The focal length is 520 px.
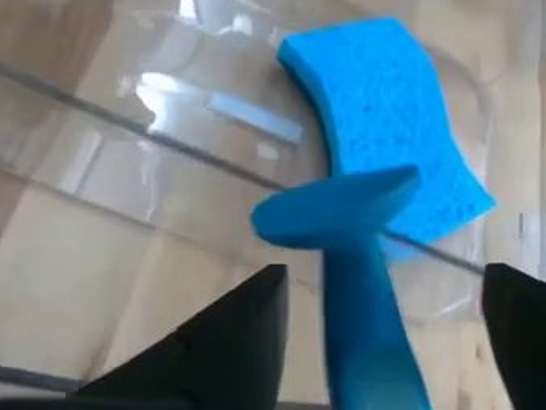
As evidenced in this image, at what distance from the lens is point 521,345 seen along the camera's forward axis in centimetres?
8.3

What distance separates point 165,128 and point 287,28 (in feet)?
0.266

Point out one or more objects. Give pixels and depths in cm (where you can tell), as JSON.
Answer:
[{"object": "teal dish brush", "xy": [359, 322]}, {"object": "blue sponge", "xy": [383, 122], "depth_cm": 21.9}]

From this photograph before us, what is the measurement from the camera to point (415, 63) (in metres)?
0.236

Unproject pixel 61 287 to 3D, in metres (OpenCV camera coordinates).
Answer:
(-0.068, 0.027, 0.182)

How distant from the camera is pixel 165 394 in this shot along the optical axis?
0.060 m

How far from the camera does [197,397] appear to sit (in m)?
0.060

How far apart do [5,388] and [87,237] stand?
0.051 metres

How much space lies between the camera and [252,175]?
0.705 feet

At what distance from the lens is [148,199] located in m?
0.200

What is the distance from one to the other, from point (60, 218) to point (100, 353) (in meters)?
0.048

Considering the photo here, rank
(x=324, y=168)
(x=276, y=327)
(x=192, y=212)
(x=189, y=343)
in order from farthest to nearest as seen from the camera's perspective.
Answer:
(x=324, y=168) → (x=192, y=212) → (x=276, y=327) → (x=189, y=343)

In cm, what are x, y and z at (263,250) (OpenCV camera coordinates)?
(-0.3, 1.8, 20.6)

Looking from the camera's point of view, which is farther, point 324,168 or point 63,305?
point 324,168

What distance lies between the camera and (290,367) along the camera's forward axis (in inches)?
7.61

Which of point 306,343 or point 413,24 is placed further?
point 413,24

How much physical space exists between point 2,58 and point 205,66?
0.243ft

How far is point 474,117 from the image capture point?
0.264m
